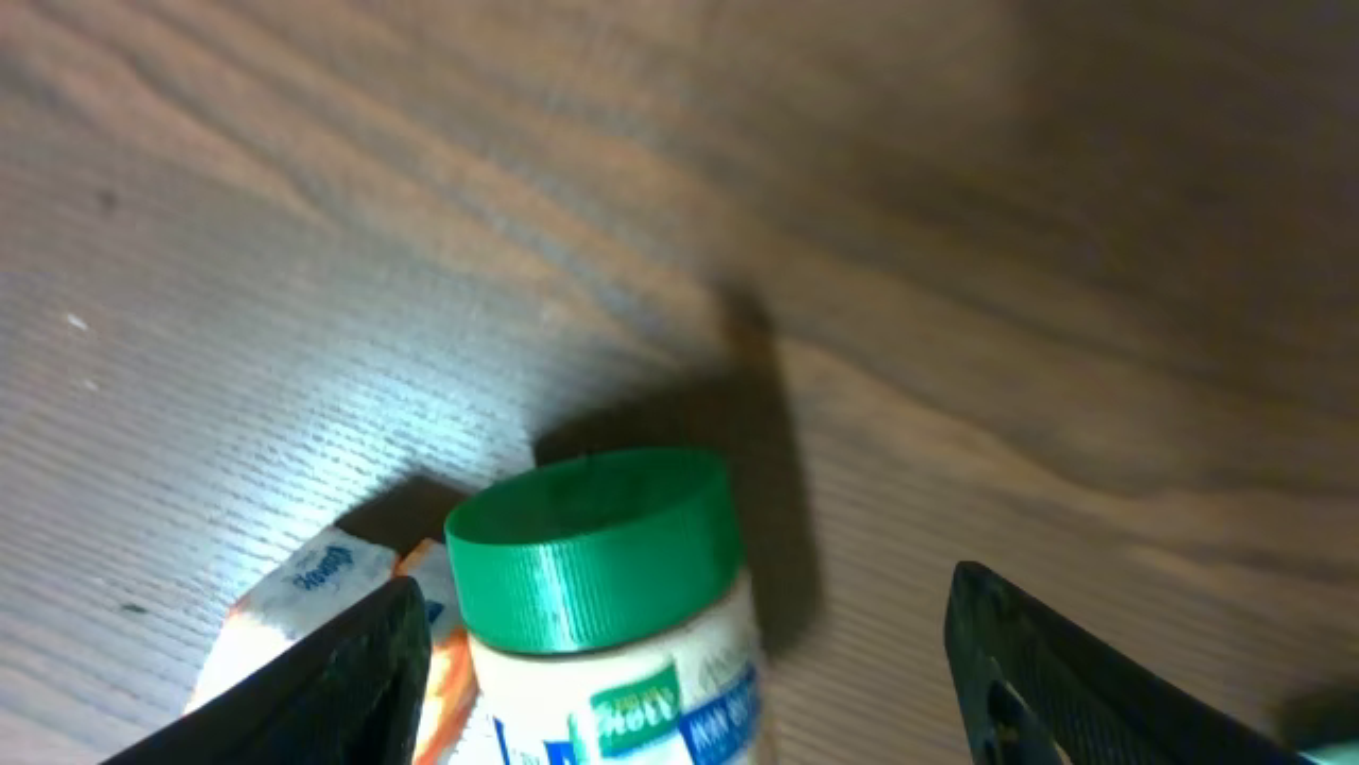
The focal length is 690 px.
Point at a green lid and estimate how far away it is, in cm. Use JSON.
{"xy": [597, 553], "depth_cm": 12.8}
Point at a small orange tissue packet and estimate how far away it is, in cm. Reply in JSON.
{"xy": [342, 566], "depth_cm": 17.8}
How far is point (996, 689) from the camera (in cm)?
8.2
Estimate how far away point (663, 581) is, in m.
0.13
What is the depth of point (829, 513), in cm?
19.8
